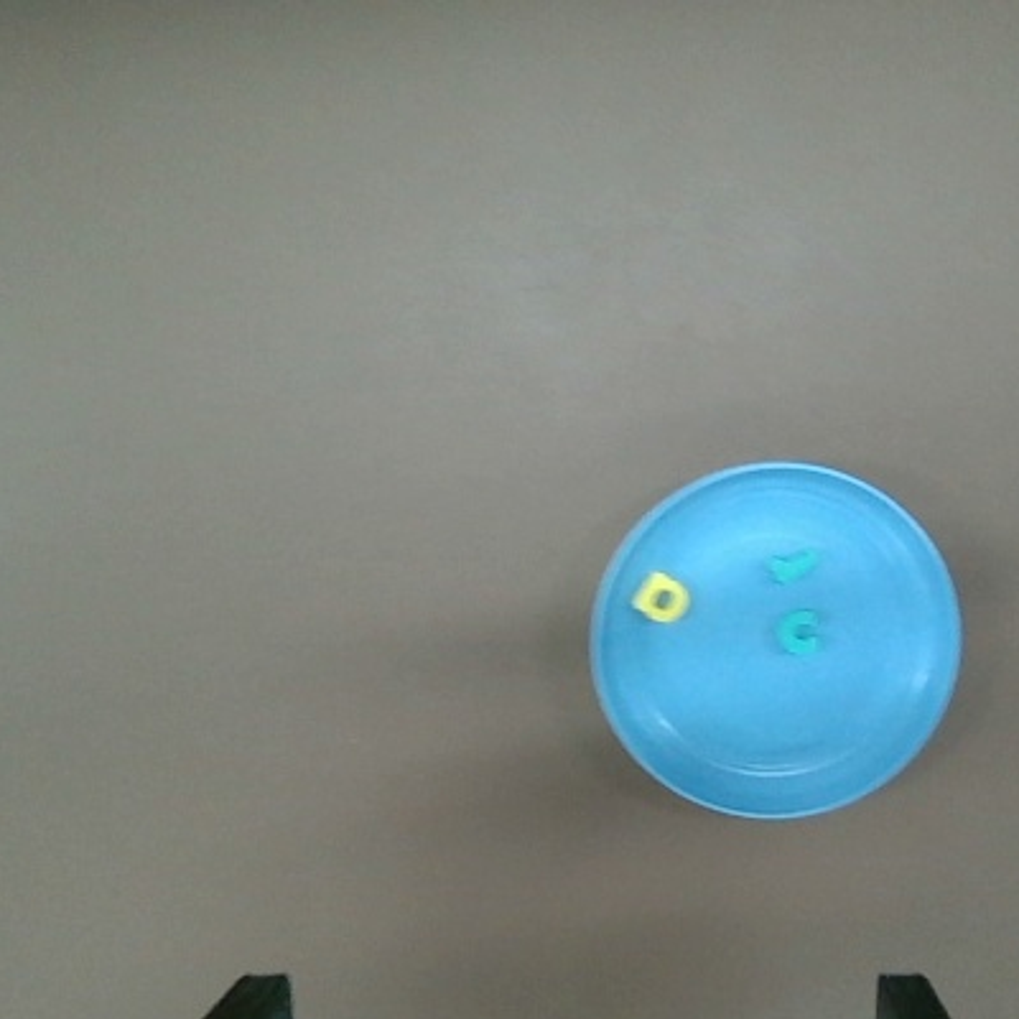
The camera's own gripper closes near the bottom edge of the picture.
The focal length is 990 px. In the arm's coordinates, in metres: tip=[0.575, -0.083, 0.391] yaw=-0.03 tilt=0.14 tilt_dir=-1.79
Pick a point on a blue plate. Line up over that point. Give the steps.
Blue plate: at (775, 617)
Going straight down, the gripper lands at: (649, 576)
Offset right in the picture ≈ 0.070 m
Offset up in the picture ≈ -0.025 m
Picture right, in the arm's axes = (cos(yaw), sin(yaw)) = (cos(-0.03), sin(-0.03)) = (1.000, -0.030)
Picture up, in the arm's axes = (-sin(yaw), cos(yaw)) = (0.030, 1.000)
Move = offset right · picture right + offset up · picture up = 0.070 · (1.000, -0.030) + (-0.025) · (0.030, 1.000) = (0.069, -0.027) m
New position = tip + move = (0.575, -0.083) + (0.069, -0.027) = (0.644, -0.110) m
Length of the move = √(0.069² + (-0.027)²) = 0.074 m
Lined up before the move (within 0.02 m)? 0.074 ≥ 0.02, so no
